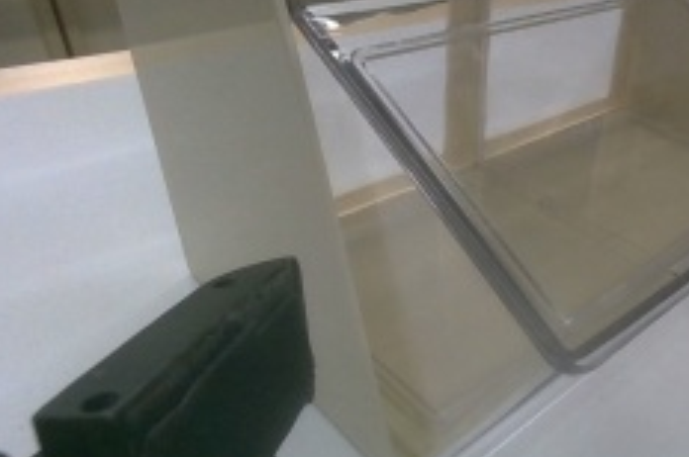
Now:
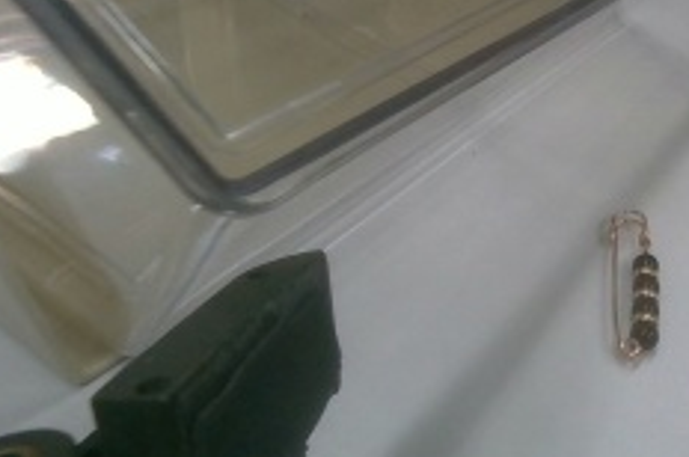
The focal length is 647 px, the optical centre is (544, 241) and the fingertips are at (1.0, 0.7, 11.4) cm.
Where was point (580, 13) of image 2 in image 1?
out of view
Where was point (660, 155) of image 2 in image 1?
out of view
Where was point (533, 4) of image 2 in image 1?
out of view
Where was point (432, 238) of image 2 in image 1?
[647, 390]
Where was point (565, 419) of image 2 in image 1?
out of view
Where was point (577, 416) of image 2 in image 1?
out of view
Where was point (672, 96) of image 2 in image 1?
out of view
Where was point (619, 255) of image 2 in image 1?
out of view
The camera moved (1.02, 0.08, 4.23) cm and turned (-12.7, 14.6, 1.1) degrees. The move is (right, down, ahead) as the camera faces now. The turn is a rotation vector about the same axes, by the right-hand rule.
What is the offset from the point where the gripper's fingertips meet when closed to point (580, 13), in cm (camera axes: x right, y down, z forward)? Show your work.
Same point in image 1: out of view, so can't triangulate
Estimated depth ≈ 13.1 cm
Right of the camera = (x - centre x) × depth / focal length = (580 - 544) × 13.1 / 647 = 0.7 cm
Down from the camera = (y - centre y) × depth / focal length = (13 - 241) × 13.1 / 647 = -4.6 cm
From the fingertips = (right, down, depth) - fingertips = (0.7, -4.6, 13.1) - (1.0, 0.7, 11.4) = (-0.3, -5.3, 1.7) cm
Is that point where the fingertips would close? no
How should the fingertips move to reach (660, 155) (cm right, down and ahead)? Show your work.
Same point in image 1: out of view, so can't triangulate
Estimated depth ≈ 24.2 cm
Right of the camera = (x - centre x) × depth / focal length = (660 - 544) × 24.2 / 647 = 4.3 cm
Down from the camera = (y - centre y) × depth / focal length = (155 - 241) × 24.2 / 647 = -3.2 cm
From the fingertips = (right, down, depth) - fingertips = (4.3, -3.2, 24.2) - (1.0, 0.7, 11.4) = (3.3, -3.9, 12.8) cm
Is that point where the fingertips would close? no
